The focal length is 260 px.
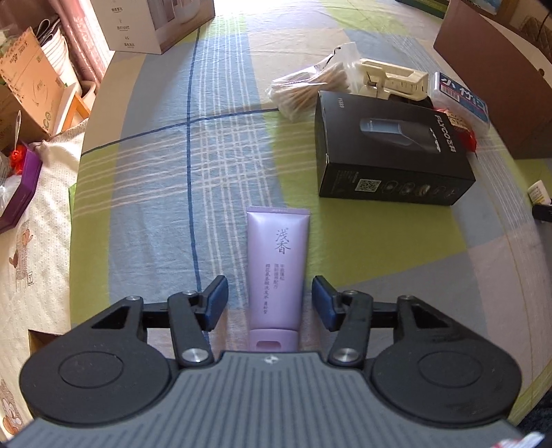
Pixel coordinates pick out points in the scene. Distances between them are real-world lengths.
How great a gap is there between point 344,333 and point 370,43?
38.7cm

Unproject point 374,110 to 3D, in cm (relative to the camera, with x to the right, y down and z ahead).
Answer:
(8.2, -8.6, 17.9)

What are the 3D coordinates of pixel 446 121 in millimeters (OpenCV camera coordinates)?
(159, -89, 181)

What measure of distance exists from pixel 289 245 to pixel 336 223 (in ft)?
0.173

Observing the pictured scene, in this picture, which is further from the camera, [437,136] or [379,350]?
[437,136]

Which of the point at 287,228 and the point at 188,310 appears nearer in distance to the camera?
the point at 188,310

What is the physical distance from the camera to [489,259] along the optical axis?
17.2 cm

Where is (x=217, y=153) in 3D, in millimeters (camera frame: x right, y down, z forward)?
(-46, -57, 214)

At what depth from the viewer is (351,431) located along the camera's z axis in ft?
0.116

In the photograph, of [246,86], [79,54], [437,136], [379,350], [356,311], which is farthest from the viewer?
[79,54]

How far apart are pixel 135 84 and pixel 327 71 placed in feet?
0.749

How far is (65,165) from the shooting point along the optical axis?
0.545m

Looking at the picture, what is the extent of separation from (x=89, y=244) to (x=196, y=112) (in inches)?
6.29

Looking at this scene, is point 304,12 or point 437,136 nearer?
point 437,136

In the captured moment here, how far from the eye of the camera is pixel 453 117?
0.685 ft

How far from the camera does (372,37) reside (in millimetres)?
301

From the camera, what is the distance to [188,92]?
24.4cm

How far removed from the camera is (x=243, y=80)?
0.822ft

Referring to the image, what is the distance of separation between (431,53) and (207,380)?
49.0 centimetres

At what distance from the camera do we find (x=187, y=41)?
289mm

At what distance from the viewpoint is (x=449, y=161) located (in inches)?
6.32

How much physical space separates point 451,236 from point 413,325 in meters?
0.157

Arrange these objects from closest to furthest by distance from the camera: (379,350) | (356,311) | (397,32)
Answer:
(356,311)
(379,350)
(397,32)
